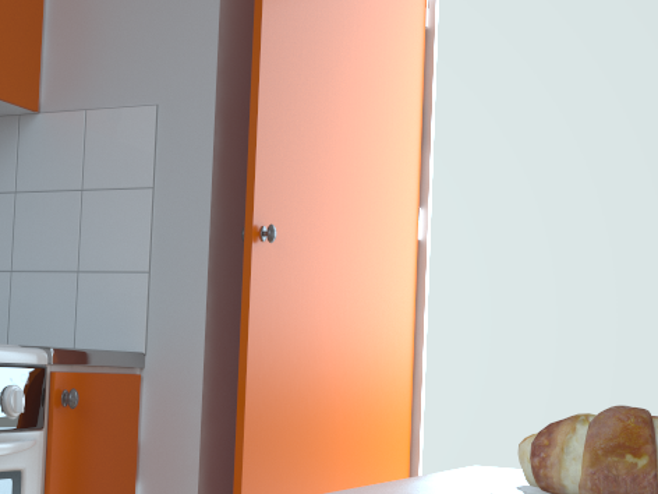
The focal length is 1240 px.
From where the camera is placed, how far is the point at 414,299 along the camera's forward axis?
3.36 m

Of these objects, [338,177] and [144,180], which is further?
[338,177]

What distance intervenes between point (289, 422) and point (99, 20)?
1009 millimetres

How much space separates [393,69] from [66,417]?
4.45 feet

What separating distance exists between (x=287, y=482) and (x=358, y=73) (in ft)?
3.32

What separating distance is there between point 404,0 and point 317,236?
80cm

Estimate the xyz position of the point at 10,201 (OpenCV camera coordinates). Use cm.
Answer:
(-75, -11, 285)

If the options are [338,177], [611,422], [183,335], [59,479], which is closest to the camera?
[611,422]

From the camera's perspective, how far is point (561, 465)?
0.74 m

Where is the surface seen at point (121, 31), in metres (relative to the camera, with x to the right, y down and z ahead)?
(-0.47, -0.49, 2.79)

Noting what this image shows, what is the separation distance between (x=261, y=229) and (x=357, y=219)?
47 centimetres

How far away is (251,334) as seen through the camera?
2587mm

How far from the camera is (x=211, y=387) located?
2655 mm

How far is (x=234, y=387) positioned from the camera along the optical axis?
109 inches

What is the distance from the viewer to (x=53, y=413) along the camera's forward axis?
2.34 metres

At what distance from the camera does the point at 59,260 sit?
2.78 meters

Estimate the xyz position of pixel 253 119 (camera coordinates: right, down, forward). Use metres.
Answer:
(-0.16, -0.27, 2.62)

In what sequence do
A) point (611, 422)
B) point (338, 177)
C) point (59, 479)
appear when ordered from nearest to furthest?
point (611, 422) → point (59, 479) → point (338, 177)

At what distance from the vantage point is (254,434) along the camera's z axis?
2592 millimetres

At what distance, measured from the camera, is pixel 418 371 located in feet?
11.1

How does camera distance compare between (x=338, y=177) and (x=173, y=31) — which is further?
(x=338, y=177)

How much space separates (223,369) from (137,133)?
56 cm

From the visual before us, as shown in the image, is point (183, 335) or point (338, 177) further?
point (338, 177)
